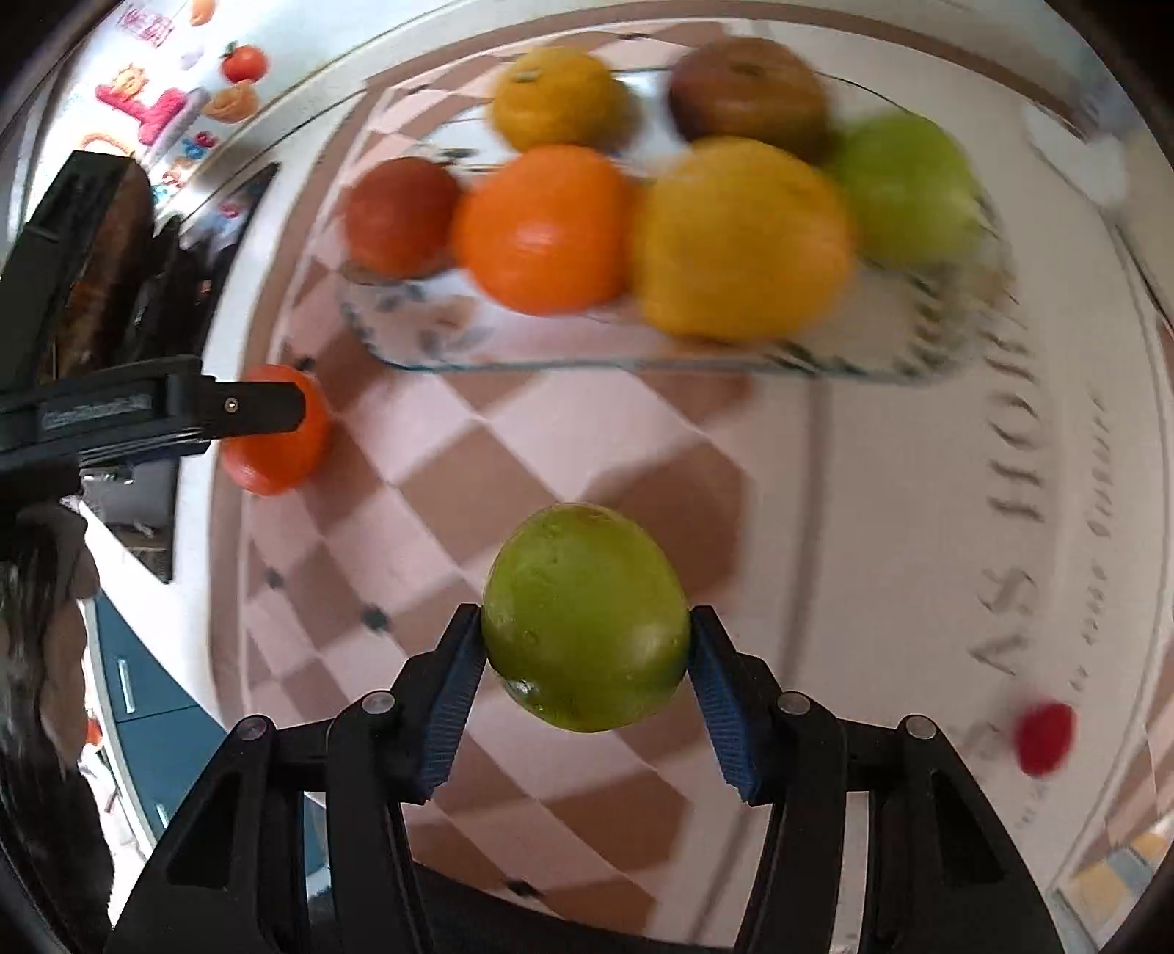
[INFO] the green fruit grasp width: 47 mm
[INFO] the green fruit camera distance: 86 mm
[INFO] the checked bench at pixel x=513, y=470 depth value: 155 mm
